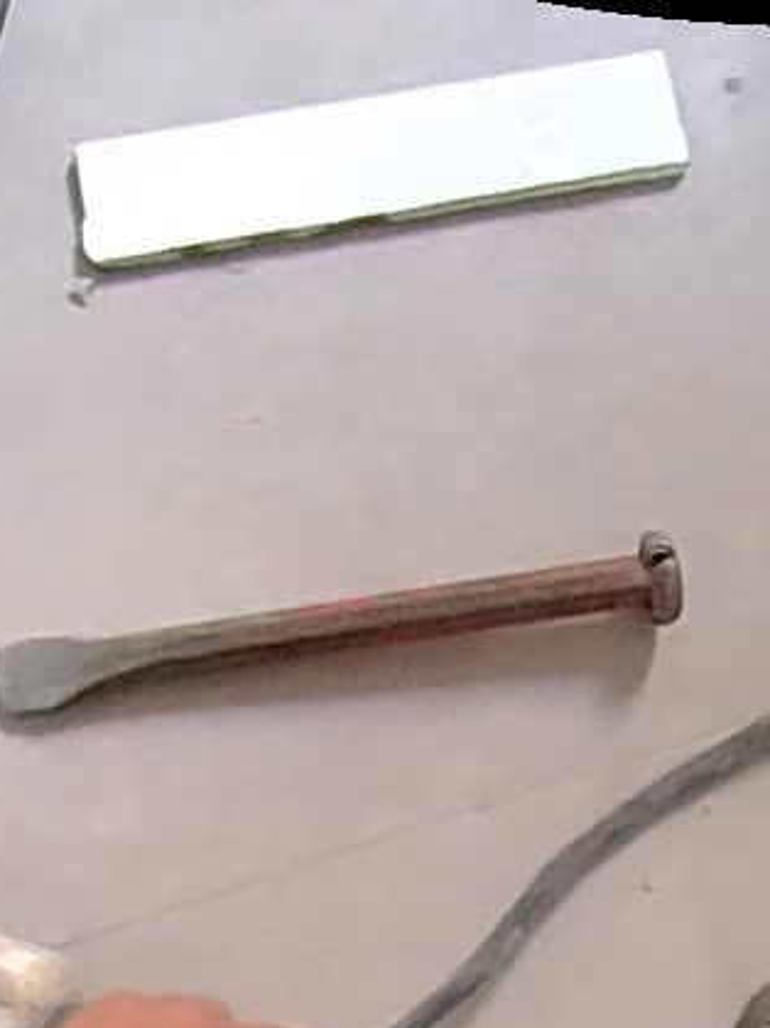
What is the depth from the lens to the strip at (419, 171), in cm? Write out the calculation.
Edge pixels: (77, 210), (680, 109)
Actual span across the line of sight ≈ 20.3 cm
Span in the image = √((680 - 77)² + (210 - 109)²) = 611 px
Focal length ≈ 1500 px
Distance = focal length · actual span / span in the image = 1500 · 20.3 / 611 = 49.8 cm
